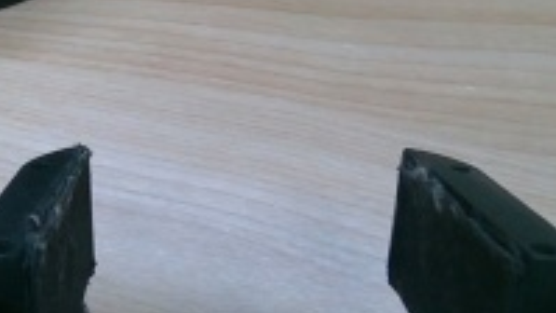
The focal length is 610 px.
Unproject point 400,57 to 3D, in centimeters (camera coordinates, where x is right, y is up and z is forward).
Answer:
(3.2, 2.7, 17.0)

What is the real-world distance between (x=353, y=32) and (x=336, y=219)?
2.34 inches

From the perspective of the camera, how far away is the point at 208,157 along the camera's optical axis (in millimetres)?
148

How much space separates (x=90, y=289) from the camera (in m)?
0.13

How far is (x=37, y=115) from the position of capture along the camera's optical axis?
0.15m

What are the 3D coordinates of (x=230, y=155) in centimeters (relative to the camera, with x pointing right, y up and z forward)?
(-1.2, 0.0, 14.9)

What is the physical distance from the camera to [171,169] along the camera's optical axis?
0.478ft

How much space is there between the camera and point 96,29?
170 millimetres

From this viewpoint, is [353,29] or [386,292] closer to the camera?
[386,292]

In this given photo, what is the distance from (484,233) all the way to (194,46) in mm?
109

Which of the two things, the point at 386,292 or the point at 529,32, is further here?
the point at 529,32

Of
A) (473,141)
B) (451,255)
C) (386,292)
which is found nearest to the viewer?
(451,255)

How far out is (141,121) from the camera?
15.3cm

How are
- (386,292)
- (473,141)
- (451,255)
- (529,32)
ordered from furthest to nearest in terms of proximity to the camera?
(529,32) → (473,141) → (386,292) → (451,255)

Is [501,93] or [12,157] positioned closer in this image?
[12,157]

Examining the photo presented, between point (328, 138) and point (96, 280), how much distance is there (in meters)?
0.07

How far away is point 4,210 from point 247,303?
0.07 meters

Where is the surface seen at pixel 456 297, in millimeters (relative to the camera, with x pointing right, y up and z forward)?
(24, -19, 85)

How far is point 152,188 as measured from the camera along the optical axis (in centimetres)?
14.2

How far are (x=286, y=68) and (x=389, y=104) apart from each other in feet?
0.09

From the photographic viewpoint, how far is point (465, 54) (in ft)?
0.56

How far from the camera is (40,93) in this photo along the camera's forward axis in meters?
0.16
